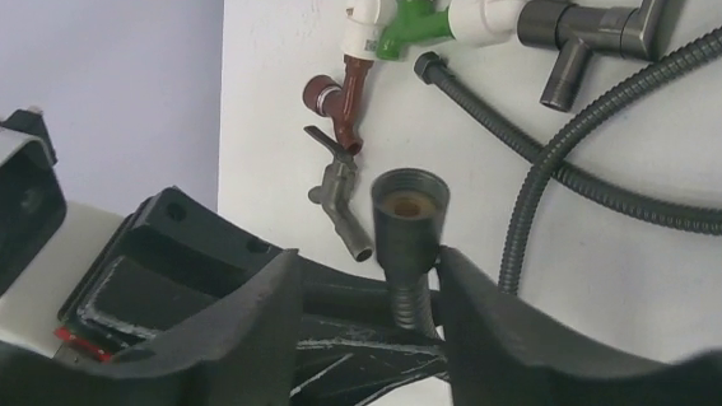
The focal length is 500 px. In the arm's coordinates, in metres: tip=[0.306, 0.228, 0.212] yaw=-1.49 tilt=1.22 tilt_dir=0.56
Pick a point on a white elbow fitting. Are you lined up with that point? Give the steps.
White elbow fitting: at (483, 14)
Going straight down, the gripper lands at: (656, 251)
Offset right in the picture ≈ -0.084 m
Offset up in the picture ≈ 0.157 m
Picture right, in the arm's axes = (cos(yaw), sin(yaw)) = (cos(-1.49), sin(-1.49)) = (0.081, -0.997)
Picture up, in the arm's axes = (-sin(yaw), cos(yaw)) = (0.997, 0.081)
Move = offset right × picture right + offset up × picture up = -0.084 × (0.081, -0.997) + 0.157 × (0.997, 0.081) = (0.150, 0.096) m
New position = tip + move = (0.306, 0.228) + (0.150, 0.096) = (0.456, 0.324) m
Distance to move = √(0.150² + 0.096²) = 0.178 m
Lined up (within 0.02 m)? 0.178 ≥ 0.02, so no
